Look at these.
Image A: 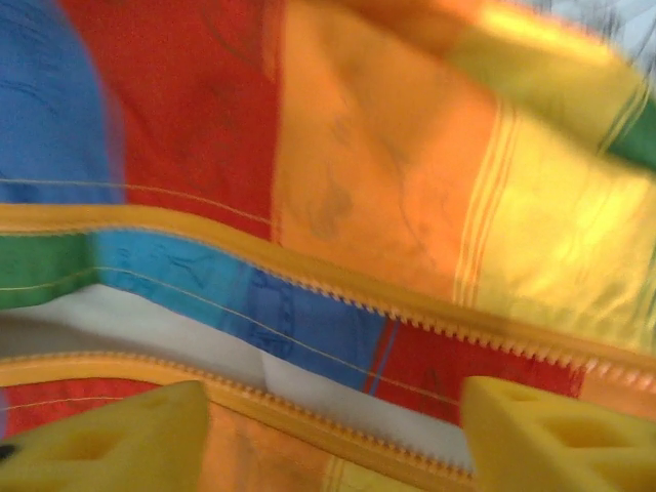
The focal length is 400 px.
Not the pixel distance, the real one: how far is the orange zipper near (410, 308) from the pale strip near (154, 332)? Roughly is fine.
approx 87 mm
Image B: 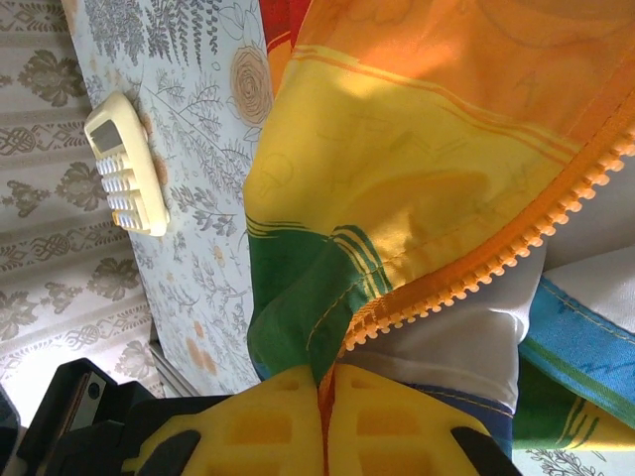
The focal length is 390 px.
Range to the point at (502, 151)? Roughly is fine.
The camera is 95 mm from the point at (502, 151).
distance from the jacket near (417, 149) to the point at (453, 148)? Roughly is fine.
It comes to 10 mm.
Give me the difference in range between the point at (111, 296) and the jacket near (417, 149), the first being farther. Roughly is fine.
Estimated 471 mm.
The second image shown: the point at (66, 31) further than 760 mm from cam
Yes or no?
No.
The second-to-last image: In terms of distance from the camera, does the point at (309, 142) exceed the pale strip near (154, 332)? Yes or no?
No.
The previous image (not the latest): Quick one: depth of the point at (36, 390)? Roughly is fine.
Its depth is about 123 mm.
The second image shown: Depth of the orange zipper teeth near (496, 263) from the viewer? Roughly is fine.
Looks like 90 mm.
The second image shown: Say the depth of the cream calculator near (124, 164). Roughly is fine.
The cream calculator near (124, 164) sits about 330 mm away.
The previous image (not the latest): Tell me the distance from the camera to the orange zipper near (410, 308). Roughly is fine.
About 116 mm.
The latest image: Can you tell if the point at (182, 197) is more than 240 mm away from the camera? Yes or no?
Yes.
